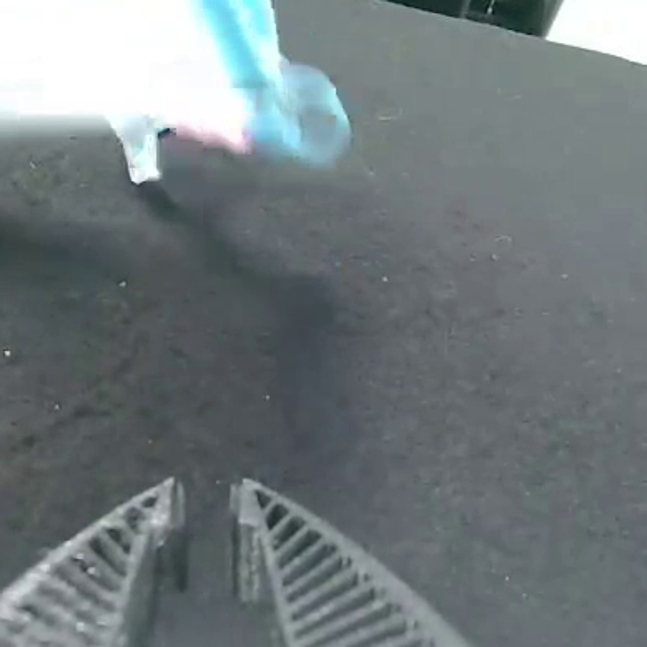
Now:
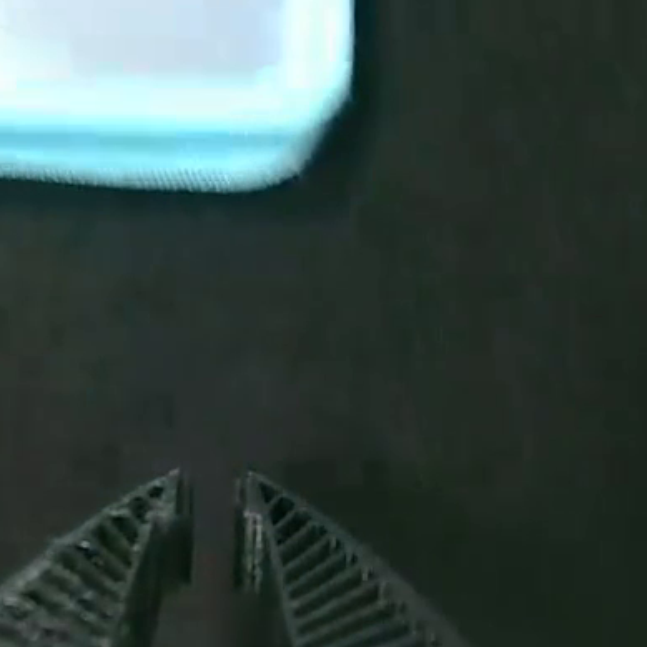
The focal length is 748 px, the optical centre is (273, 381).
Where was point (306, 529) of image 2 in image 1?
on the gripper
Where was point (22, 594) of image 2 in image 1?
on the gripper
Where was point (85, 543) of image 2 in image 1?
on the gripper
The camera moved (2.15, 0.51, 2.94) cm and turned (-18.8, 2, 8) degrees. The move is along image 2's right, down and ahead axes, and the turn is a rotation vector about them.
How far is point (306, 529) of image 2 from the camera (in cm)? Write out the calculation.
Match in image 1: it moves with the camera, so can't triangulate
Depth ≈ 11.5 cm
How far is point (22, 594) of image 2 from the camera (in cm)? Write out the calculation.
Match in image 1: it moves with the camera, so can't triangulate
Depth ≈ 9.7 cm
